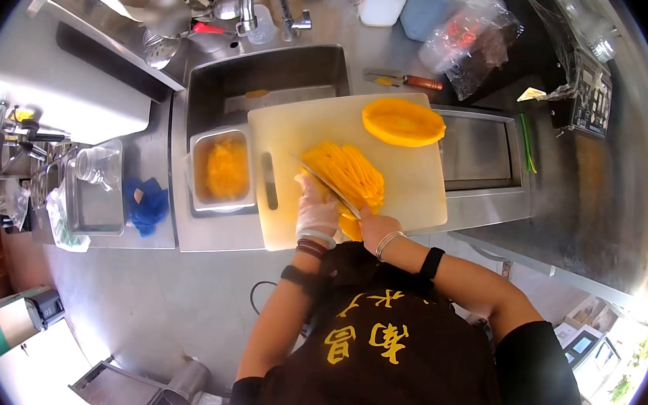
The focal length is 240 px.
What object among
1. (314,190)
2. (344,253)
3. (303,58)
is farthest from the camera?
(303,58)

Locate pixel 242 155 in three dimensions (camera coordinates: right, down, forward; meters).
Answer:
(-0.189, -0.108, 0.523)

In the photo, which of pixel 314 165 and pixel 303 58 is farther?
pixel 303 58

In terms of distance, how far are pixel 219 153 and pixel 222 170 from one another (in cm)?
4.3

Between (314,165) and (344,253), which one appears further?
(344,253)

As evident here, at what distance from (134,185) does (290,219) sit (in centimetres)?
43.9

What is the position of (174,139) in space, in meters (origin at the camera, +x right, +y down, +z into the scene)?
(-0.372, -0.158, 0.497)

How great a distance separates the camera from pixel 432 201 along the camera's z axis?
0.464m

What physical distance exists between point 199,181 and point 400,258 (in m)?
0.455

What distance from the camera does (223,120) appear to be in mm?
730

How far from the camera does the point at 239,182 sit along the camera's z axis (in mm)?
515

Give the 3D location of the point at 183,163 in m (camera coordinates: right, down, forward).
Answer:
(-0.337, -0.095, 0.499)

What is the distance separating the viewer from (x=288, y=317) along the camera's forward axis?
1.018 feet

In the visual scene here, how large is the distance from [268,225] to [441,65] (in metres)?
0.566

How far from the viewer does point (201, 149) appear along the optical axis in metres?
0.510

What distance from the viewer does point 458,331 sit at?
32.6 cm

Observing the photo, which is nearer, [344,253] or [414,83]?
[414,83]

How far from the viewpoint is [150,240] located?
1.647 feet

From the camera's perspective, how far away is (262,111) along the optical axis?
46.5 centimetres

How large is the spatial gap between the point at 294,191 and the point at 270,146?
106 mm

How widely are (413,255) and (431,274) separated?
4.4 cm

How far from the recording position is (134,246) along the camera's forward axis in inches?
19.62

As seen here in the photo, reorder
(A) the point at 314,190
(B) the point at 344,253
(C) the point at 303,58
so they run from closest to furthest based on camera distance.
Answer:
(A) the point at 314,190 < (B) the point at 344,253 < (C) the point at 303,58
